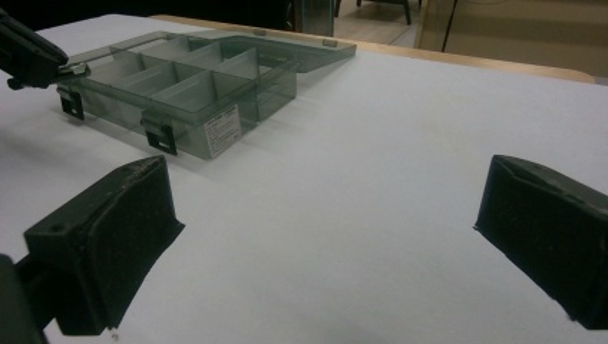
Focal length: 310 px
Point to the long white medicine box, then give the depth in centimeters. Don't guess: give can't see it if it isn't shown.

can't see it

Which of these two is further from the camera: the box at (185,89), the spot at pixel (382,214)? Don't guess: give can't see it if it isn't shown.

The box at (185,89).

